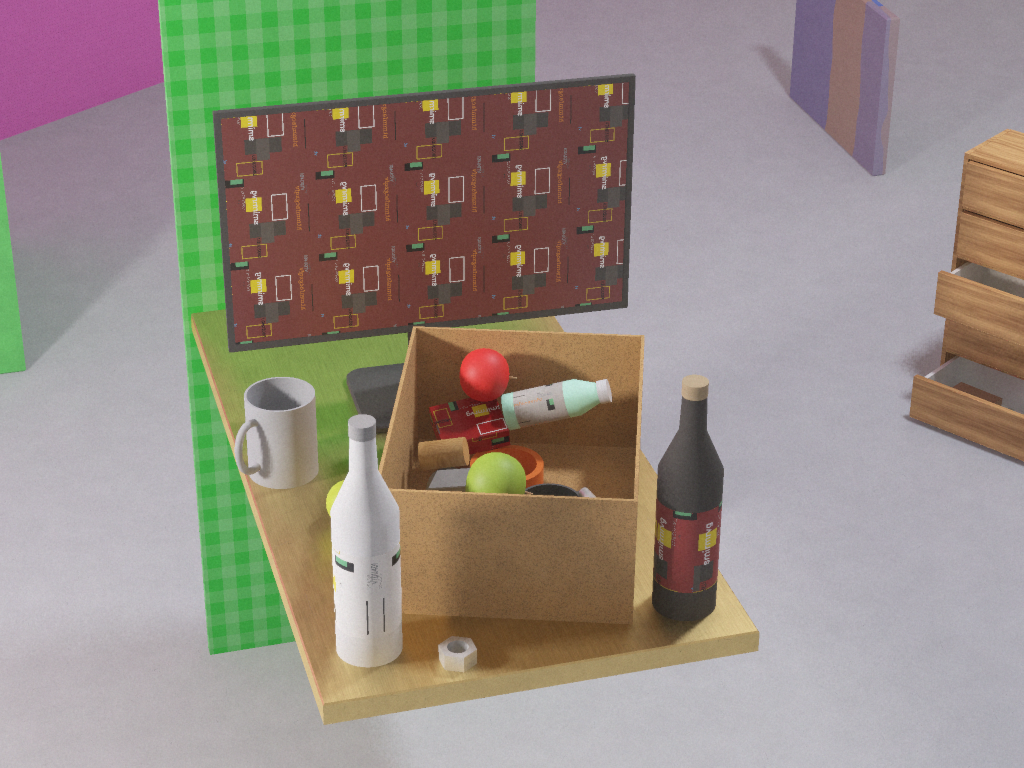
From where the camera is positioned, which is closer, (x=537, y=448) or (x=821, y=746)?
(x=537, y=448)

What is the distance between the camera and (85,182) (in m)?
5.154

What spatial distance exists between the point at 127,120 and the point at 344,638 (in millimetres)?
3248

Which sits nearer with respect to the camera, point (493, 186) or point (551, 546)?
point (551, 546)

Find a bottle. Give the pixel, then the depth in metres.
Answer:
[366,557], 2.410 metres

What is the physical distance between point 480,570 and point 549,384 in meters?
0.345

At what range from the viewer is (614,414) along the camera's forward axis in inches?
113.34

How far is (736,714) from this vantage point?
11.189ft

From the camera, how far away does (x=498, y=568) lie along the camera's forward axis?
99.76 inches

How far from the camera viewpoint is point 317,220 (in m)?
2.851

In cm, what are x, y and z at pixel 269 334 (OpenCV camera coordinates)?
(-32.3, -6.6, 291.4)

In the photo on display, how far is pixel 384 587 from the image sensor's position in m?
2.438

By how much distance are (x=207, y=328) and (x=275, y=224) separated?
40.3 centimetres

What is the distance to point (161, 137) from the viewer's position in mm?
5392

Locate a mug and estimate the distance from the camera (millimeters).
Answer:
(279, 433), 2773 millimeters

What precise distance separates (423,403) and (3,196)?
1.580 m

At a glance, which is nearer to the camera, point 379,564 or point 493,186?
point 379,564

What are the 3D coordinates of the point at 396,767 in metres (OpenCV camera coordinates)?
(-0.174, 0.577, 3.295)

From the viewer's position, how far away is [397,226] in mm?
2884
